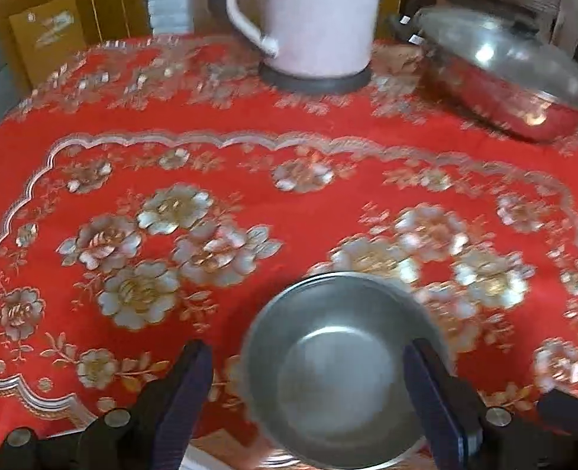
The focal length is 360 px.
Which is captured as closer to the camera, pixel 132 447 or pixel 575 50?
pixel 132 447

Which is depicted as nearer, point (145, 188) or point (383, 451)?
point (383, 451)

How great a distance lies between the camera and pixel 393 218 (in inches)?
10.79

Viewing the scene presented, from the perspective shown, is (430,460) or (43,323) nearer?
(430,460)

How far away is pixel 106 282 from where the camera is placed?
238 millimetres

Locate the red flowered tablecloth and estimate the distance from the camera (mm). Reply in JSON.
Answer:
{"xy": [266, 158], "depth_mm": 317}

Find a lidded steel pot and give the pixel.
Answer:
[503, 75]

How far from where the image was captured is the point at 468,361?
20.2 cm

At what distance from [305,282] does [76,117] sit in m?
0.373

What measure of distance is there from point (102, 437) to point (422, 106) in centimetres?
41.9

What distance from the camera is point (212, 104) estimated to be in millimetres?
376

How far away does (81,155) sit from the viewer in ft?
1.081

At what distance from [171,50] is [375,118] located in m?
0.339

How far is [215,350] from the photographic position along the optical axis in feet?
0.688

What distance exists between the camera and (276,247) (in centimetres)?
25.6

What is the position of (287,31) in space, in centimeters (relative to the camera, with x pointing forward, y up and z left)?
(34.3, 21.5, 0.4)

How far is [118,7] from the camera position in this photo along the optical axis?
793 mm

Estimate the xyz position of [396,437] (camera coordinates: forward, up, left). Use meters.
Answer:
(0.158, -0.101, -0.053)

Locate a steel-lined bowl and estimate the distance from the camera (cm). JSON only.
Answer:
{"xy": [343, 371], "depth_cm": 19.7}

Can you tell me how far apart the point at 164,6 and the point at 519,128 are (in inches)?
37.93
